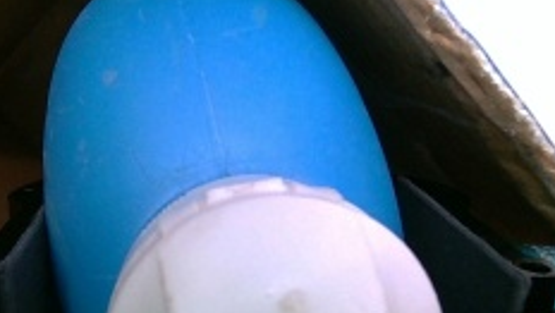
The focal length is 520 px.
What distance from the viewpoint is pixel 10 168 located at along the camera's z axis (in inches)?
7.02

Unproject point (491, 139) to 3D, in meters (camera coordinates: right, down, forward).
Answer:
(0.034, -0.002, 0.091)

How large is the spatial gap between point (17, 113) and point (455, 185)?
19.0 centimetres

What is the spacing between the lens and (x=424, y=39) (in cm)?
8.3

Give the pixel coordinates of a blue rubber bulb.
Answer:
[206,82]

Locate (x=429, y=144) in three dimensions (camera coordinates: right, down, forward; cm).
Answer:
(2.6, -0.2, 9.6)

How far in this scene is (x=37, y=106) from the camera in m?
0.221

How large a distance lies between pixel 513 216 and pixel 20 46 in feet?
0.663

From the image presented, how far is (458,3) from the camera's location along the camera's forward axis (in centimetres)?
25.2

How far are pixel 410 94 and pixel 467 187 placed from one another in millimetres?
20

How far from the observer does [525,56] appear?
0.855ft

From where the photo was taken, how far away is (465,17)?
0.254m

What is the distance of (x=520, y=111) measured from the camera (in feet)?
0.272

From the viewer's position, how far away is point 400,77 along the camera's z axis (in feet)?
0.329
